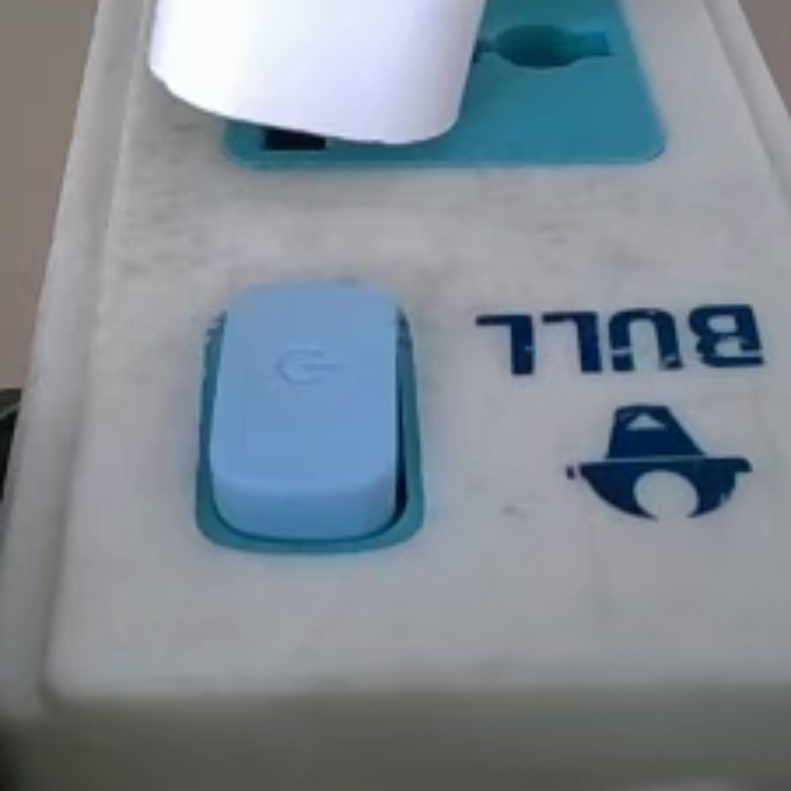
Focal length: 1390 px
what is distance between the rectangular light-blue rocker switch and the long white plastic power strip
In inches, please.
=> 0.4
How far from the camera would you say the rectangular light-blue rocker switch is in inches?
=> 3.0
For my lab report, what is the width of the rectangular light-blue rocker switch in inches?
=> 0.4
